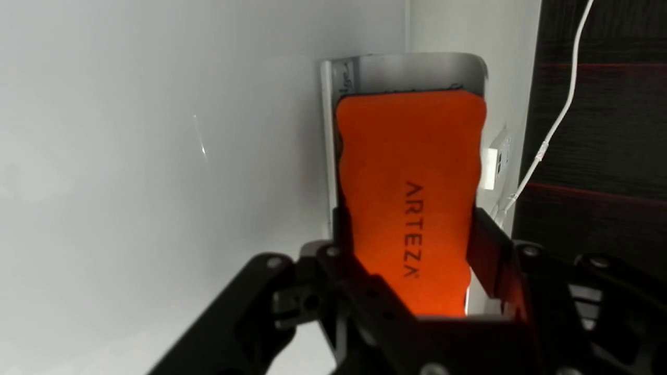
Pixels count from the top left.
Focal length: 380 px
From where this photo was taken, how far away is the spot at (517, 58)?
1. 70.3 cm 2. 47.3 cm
1
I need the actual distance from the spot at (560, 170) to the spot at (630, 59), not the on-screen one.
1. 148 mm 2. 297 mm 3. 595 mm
2
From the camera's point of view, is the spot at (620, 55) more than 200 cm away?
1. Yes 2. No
2
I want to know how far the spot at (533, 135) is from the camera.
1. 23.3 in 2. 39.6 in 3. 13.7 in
2
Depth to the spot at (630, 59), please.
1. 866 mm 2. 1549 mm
1
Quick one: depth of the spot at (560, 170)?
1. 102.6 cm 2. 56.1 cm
1
